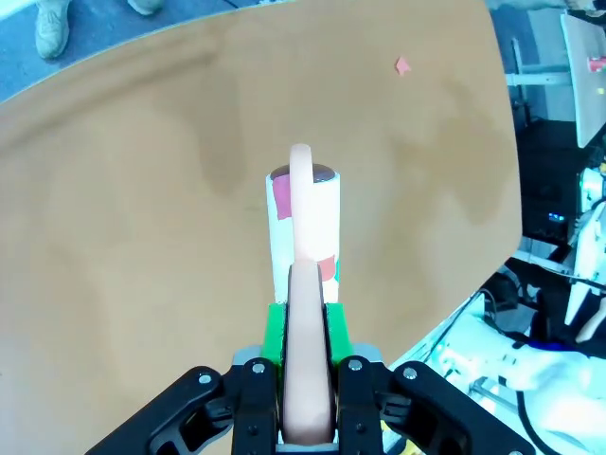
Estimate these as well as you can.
Q1. Say how much deeper the table at x=143, y=237 sits than the lint roller at x=303, y=213. Tell me briefly.
A1. About 165 mm.

Q2. Say how much deeper the point at x=539, y=83 sits than the point at x=334, y=66. Tell me briefly.
A2. About 797 mm.

Q3. Say how much deeper the point at x=560, y=190 sits than the point at x=356, y=85. Tell me briefly.
A3. About 891 mm.

Q4. Say how much deeper the point at x=563, y=157 sits than the point at x=453, y=138. Tell me briefly.
A4. About 753 mm.

Q5. I'd like the distance from the camera to the point at x=383, y=336. Tell me briefly.
A5. Its depth is about 553 mm.

Q6. Distance, the table at x=143, y=237 to the lint roller at x=303, y=213? Tell me briefly.
A6. Roughly 235 mm in a straight line.

